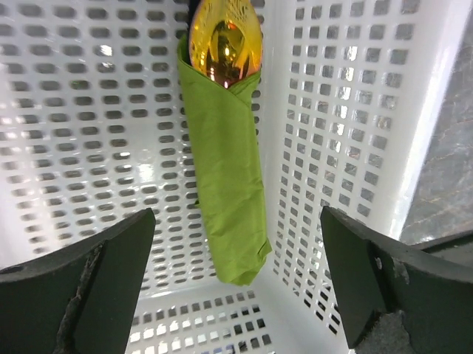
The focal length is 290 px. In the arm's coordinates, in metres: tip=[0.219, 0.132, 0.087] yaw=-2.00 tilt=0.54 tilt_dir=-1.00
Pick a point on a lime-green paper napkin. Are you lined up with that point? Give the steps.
Lime-green paper napkin: at (220, 121)
Where the gripper would land: (210, 166)
Gap right in the picture ≈ 0.008 m
Gap up in the picture ≈ 0.033 m
Picture right, in the arm's axes = (cos(yaw), sin(yaw)) = (cos(-2.00), sin(-2.00)) = (-0.416, -0.909)
Picture up, in the arm's axes = (-sin(yaw), cos(yaw)) = (0.909, -0.416)
Move = gap right × picture right + gap up × picture up = 0.008 × (-0.416, -0.909) + 0.033 × (0.909, -0.416) = (0.027, -0.021) m
Target = tip + move = (0.219, 0.132) + (0.027, -0.021) = (0.246, 0.111) m
Length of the move = √(0.027² + (-0.021)²) = 0.034 m
Lined up (within 0.02 m)? 0.034 ≥ 0.02, so no
